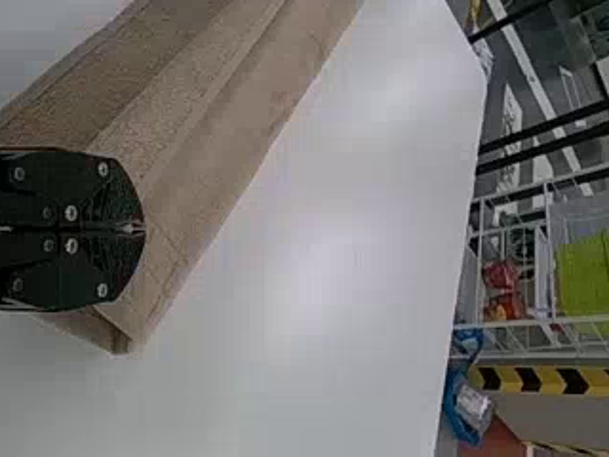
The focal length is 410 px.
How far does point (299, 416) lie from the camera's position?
361 millimetres

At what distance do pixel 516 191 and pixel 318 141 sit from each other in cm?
189.5

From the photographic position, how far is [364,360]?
1.452 ft

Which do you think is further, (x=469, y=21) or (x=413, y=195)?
(x=469, y=21)

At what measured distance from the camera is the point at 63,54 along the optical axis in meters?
0.283

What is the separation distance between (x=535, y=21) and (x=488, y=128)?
4556 millimetres

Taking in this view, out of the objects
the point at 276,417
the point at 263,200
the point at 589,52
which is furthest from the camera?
the point at 589,52

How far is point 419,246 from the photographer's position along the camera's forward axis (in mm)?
583

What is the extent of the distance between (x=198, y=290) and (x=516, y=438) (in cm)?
293.7

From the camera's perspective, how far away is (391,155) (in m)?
0.587

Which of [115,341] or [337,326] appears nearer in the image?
[115,341]

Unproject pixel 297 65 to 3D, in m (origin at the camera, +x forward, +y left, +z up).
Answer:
(0.459, 0.008, 0.181)

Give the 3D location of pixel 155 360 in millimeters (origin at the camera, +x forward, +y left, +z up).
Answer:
(281, 104, -92)

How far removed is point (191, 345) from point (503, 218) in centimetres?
300.4

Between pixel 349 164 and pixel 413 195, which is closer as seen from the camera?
pixel 349 164

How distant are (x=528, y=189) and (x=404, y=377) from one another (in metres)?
1.913

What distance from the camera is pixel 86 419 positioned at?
242mm

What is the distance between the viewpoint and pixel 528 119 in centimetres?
480.4

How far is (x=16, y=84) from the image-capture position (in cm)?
25.6

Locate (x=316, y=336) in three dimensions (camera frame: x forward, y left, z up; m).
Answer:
(0.399, -0.011, -0.103)

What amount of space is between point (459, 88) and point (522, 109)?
14.766ft

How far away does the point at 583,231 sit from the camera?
2.071 meters

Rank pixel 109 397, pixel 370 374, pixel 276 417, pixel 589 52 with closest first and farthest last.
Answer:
pixel 109 397 < pixel 276 417 < pixel 370 374 < pixel 589 52
